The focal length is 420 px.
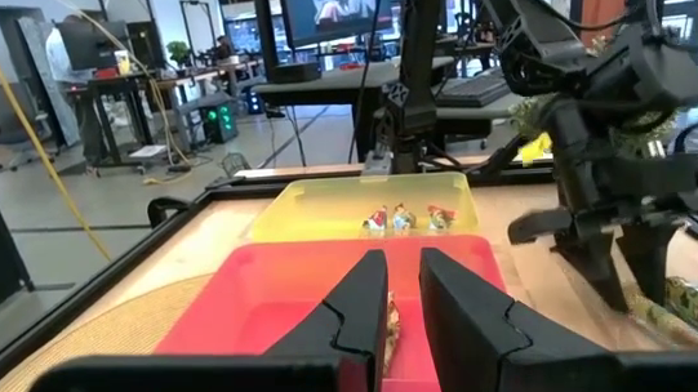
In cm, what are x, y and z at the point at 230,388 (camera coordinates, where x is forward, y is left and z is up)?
(3.6, 1.0, -1.6)

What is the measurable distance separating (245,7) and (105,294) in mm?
5330

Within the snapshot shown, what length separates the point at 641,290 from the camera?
1.216 feet

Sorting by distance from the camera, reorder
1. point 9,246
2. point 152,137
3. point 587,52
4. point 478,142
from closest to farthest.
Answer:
1. point 587,52
2. point 478,142
3. point 9,246
4. point 152,137

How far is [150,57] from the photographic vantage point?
4425mm

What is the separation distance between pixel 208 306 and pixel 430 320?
1.048 feet

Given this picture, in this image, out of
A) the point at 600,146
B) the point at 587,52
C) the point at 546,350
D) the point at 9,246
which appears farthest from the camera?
the point at 9,246

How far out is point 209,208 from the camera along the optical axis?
780mm

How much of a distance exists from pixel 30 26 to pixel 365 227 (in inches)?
222.91

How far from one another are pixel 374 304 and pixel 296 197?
56.7 centimetres

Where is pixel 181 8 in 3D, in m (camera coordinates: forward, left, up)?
(4.965, 1.996, 2.237)

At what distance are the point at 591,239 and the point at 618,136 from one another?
3.84 inches

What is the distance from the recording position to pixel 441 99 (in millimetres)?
1078

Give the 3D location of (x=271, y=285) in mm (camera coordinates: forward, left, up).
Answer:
(460, 84, -98)

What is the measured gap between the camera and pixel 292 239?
1.879 ft

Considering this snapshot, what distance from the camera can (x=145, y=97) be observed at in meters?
4.41

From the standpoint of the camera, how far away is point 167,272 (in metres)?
0.57

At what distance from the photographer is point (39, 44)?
15.311ft

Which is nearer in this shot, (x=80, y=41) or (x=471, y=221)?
(x=471, y=221)

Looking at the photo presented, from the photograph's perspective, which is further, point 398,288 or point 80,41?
point 80,41

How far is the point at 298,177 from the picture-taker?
0.85 meters

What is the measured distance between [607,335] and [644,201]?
0.12 meters

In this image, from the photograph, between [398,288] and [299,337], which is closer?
[299,337]
